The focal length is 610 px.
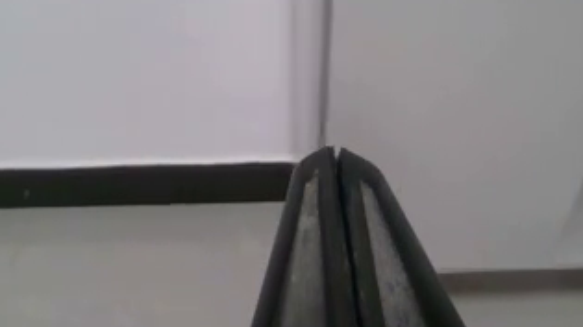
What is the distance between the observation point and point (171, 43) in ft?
2.199

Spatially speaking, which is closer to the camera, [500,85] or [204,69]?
[500,85]

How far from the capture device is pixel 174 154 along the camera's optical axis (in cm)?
75.9

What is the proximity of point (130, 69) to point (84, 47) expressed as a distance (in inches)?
2.14

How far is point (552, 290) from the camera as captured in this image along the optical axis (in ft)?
2.285

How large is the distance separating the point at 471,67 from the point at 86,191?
53.0 cm

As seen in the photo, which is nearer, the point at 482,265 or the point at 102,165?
the point at 482,265

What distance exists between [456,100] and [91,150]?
479 millimetres

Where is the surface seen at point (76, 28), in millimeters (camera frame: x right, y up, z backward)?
(-233, 146, -654)

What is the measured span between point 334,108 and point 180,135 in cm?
34.5

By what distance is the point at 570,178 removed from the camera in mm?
505

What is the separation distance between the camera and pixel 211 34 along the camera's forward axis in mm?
667

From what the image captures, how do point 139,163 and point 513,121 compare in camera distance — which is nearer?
point 513,121

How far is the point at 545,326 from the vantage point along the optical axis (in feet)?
2.224

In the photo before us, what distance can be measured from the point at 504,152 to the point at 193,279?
15.68 inches

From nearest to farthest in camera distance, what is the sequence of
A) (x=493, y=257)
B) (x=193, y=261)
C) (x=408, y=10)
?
(x=408, y=10) < (x=493, y=257) < (x=193, y=261)

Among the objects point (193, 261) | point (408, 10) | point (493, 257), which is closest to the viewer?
point (408, 10)

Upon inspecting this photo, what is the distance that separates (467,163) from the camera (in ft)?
1.602

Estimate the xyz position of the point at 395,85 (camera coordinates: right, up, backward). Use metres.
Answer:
(0.074, 0.055, -0.436)

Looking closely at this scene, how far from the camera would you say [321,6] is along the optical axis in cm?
39.6

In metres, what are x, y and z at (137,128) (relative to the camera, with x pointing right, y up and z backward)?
(-0.188, 0.042, -0.734)

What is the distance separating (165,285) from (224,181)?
15.5 cm

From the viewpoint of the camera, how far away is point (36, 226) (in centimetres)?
76.9
